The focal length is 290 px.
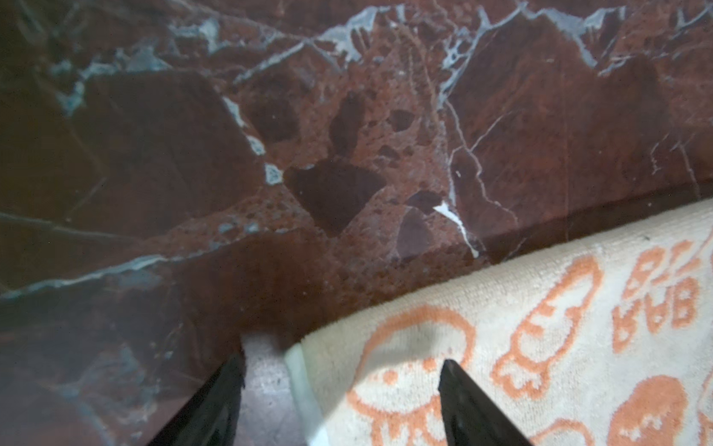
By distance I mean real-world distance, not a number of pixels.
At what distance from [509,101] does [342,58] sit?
0.063m

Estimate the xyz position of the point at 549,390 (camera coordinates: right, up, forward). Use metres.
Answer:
(0.081, -0.066, 0.128)

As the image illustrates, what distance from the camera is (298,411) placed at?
10.6cm

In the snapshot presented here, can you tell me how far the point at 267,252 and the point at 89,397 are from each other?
6.9cm

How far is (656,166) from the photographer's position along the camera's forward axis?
0.432ft

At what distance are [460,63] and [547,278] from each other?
79 mm

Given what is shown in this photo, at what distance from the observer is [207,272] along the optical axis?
0.293ft

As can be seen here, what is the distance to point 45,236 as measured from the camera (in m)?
0.076

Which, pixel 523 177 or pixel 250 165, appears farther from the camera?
pixel 523 177

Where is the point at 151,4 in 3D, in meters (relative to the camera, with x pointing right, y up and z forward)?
(-0.055, 0.055, 0.072)

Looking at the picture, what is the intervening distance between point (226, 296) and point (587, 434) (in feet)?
0.560

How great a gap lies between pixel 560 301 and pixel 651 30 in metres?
0.105

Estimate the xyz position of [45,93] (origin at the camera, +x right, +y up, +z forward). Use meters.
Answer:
(-0.081, 0.032, 0.069)

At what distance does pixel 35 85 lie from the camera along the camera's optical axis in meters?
0.068

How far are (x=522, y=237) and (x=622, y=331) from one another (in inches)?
2.42

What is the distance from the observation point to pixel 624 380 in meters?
0.140

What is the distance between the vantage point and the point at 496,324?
0.364ft

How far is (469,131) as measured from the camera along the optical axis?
105 mm

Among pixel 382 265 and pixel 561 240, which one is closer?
pixel 382 265

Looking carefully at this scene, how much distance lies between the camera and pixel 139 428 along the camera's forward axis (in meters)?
0.093

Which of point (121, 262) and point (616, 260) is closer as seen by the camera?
point (121, 262)
